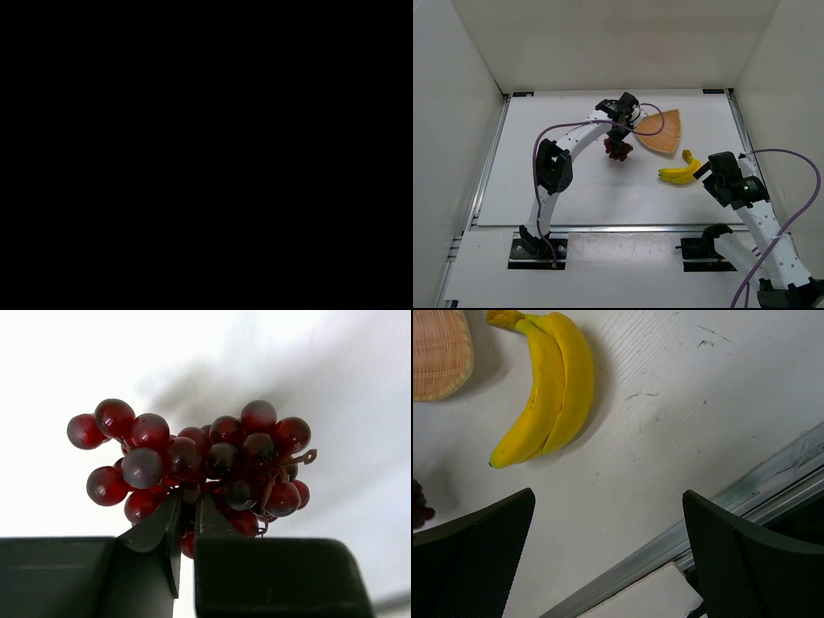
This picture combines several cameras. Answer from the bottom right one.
Operator: depth of the point at (739, 518)
Tell me briefly.
Robot: Depth: 0.100 m.
Operator: depth of the point at (694, 473)
Tell me briefly.
Robot: Depth: 0.274 m.
Operator: depth of the rail at pixel (773, 483)
Tell me briefly.
Robot: Depth: 0.259 m.
Operator: depth of the point at (477, 372)
Tell me briefly.
Robot: Depth: 0.317 m.
